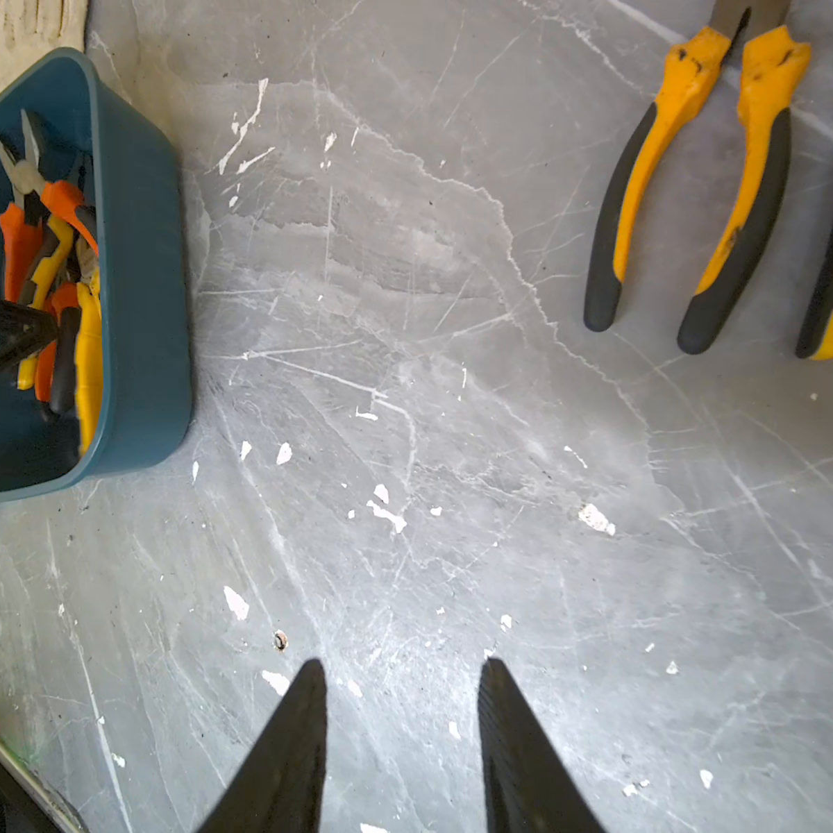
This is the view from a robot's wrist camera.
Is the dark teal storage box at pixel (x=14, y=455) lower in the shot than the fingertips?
Nope.

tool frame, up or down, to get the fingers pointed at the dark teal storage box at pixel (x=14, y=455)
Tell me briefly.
Move the gripper down.

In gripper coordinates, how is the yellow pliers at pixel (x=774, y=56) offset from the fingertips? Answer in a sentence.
Measured from the fingertips in the gripper frame, the yellow pliers at pixel (x=774, y=56) lie 13.3 centimetres right, 12.1 centimetres up and 13.9 centimetres forward.

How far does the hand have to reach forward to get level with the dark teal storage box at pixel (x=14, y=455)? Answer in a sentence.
The dark teal storage box lies ahead of the gripper tips, along the gripper axis, by 19.5 centimetres.

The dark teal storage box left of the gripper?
Yep

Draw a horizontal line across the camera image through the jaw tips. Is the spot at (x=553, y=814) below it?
Yep.

